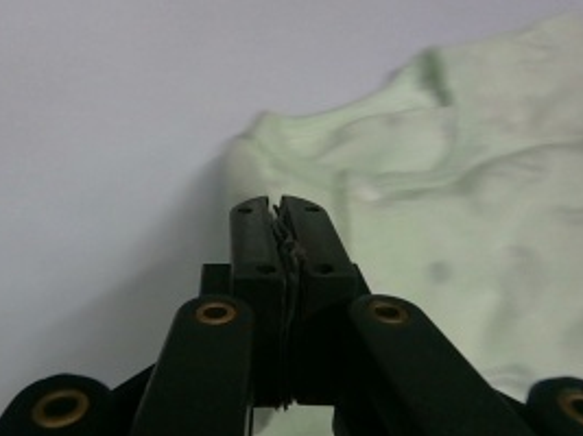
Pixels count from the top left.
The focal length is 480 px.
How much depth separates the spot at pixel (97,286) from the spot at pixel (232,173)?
0.029 meters.
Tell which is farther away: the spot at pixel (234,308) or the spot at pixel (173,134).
The spot at pixel (173,134).
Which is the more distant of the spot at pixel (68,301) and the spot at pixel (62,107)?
The spot at pixel (62,107).
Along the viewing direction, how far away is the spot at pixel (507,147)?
0.226 meters.
